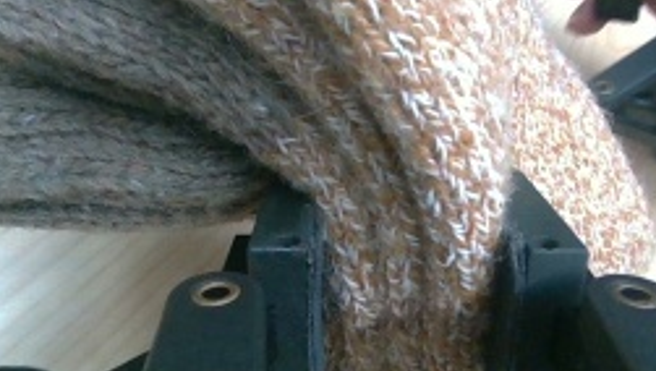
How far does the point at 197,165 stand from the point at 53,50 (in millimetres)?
28

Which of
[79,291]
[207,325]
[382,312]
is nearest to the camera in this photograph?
[207,325]

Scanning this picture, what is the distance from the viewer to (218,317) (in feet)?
0.224

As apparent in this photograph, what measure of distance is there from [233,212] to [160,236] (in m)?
0.098

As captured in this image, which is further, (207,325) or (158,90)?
(158,90)

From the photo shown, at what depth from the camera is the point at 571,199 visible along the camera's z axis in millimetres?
99

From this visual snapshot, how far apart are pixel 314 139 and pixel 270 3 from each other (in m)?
0.021

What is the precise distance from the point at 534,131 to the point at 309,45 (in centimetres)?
4.6

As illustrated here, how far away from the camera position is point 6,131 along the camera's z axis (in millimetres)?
99

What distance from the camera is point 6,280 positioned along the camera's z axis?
0.568 feet

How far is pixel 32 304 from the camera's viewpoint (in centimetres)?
17.3

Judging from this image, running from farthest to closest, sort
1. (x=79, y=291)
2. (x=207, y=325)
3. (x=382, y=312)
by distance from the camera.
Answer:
(x=79, y=291)
(x=382, y=312)
(x=207, y=325)

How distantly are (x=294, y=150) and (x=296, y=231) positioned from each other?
1.3 centimetres

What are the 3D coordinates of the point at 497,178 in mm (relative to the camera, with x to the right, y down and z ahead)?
(24, -1, 80)

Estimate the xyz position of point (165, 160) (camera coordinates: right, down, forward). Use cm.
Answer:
(-2.8, -0.4, 9.8)

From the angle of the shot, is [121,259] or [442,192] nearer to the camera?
[442,192]

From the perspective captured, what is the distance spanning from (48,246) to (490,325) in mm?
149

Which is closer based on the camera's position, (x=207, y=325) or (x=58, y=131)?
(x=207, y=325)

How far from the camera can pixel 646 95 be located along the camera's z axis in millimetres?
191

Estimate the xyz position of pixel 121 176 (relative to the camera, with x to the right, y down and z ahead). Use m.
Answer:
(-0.035, -0.002, 0.098)

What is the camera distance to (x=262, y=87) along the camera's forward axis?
0.084 meters

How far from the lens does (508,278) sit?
77mm

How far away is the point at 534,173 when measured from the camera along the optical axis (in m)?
0.098
